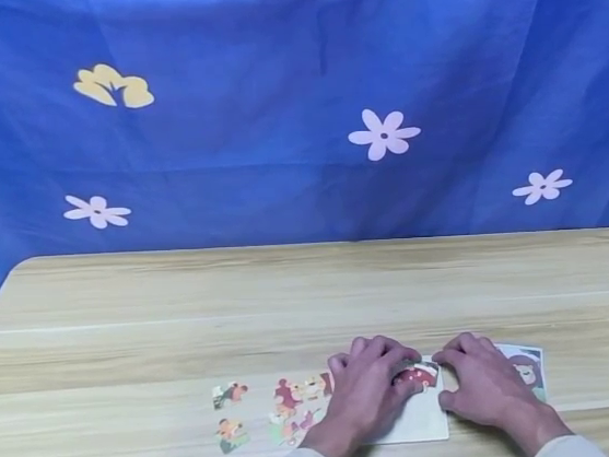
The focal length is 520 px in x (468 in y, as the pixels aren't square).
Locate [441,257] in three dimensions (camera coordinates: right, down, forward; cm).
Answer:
(21.4, 5.1, 79.8)

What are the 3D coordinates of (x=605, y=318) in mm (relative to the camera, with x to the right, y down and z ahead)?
(421, 145, 680)

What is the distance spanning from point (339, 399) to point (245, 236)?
0.316m

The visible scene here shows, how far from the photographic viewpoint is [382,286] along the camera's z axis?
766mm

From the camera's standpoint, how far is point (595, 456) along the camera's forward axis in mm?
452

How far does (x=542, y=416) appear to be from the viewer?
50.6cm

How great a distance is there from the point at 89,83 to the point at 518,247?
633 millimetres

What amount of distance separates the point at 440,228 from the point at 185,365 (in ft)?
1.353

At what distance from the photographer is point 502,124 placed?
0.604 meters

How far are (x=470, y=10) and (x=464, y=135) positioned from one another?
18.6 cm

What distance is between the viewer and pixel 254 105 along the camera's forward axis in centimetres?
59.4

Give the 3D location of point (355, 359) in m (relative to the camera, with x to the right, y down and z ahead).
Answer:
(0.062, 0.170, 0.629)

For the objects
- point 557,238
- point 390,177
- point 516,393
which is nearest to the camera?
point 516,393

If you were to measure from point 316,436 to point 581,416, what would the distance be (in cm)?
32.5

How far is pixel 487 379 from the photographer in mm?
553

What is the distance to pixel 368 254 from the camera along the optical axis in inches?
31.93

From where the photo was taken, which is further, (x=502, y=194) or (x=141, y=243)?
(x=141, y=243)

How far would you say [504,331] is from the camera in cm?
68.9

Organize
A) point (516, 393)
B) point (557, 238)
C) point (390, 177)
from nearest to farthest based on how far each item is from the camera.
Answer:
point (516, 393)
point (390, 177)
point (557, 238)

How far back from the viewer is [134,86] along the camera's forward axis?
549mm

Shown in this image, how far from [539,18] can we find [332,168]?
1.045 feet

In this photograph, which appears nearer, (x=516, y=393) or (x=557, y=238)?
(x=516, y=393)
